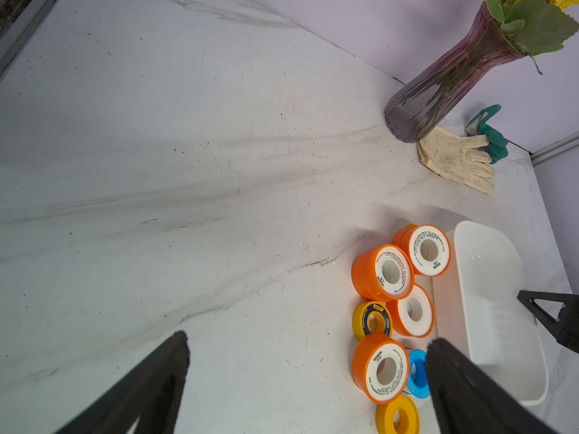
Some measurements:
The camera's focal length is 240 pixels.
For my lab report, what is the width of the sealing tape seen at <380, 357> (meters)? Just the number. 0.076
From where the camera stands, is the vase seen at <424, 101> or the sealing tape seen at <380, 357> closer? sealing tape
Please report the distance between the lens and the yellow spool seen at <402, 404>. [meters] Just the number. 0.315
